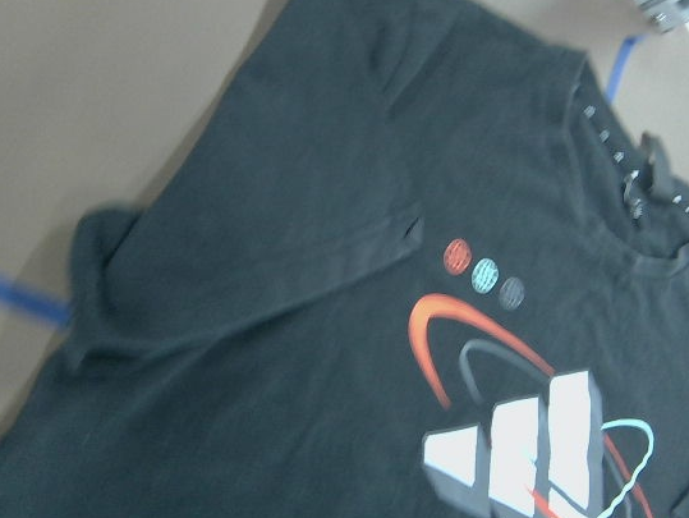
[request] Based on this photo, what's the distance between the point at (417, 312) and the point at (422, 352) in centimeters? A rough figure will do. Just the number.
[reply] 2
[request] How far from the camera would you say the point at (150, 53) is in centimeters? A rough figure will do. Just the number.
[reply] 27
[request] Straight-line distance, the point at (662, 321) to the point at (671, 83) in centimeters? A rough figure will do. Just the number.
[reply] 19
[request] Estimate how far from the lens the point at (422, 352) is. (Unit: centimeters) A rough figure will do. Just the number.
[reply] 32
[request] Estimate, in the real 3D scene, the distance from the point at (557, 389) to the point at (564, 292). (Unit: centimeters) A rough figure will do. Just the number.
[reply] 6
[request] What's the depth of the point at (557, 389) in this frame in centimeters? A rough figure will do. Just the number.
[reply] 37
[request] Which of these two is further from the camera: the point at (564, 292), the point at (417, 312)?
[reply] point at (564, 292)
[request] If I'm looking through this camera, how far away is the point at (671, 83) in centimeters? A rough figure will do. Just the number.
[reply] 46
